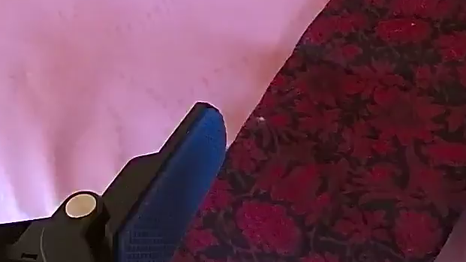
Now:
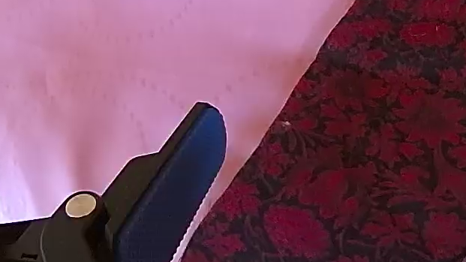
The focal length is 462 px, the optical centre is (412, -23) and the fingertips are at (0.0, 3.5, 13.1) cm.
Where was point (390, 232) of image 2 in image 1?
[361, 229]
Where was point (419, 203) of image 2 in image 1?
[391, 200]
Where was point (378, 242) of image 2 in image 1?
[349, 239]
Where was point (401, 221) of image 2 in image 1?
[372, 219]
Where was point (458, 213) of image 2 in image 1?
[430, 211]
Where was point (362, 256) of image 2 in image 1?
[333, 253]
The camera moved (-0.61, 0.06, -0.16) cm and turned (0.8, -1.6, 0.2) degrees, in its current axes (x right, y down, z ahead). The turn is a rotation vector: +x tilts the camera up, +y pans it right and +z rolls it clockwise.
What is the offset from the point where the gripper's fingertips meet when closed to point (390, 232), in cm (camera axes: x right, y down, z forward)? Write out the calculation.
Same point in image 1: (361, 229)
Lens distortion: too large to triangulate
Estimated depth ≈ 16.3 cm
Right of the camera ≈ -0.9 cm
Down from the camera ≈ 10.1 cm
Offset = (right, down, depth) - fingertips = (-0.9, 10.1, 16.3) - (0.0, 3.5, 13.1) = (-0.9, 6.6, 3.2) cm
Would closing now pinch that exact spot? no
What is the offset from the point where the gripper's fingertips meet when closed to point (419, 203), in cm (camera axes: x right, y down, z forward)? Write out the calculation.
Same point in image 1: (391, 200)
Lens distortion: too large to triangulate
Estimated depth ≈ 17.3 cm
Right of the camera ≈ 0.3 cm
Down from the camera ≈ 9.2 cm
Offset = (right, down, depth) - fingertips = (0.3, 9.2, 17.3) - (0.0, 3.5, 13.1) = (0.3, 5.7, 4.2) cm
Would closing now pinch that exact spot? no
